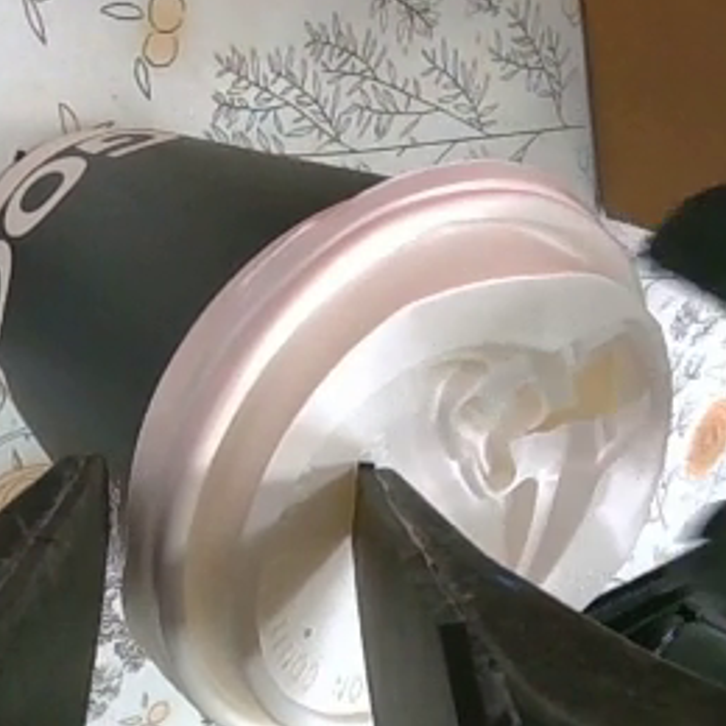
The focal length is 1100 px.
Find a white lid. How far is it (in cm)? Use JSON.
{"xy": [448, 330], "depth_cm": 14.2}
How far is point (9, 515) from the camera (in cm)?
11.9
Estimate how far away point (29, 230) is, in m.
0.196
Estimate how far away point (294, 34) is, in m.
0.261
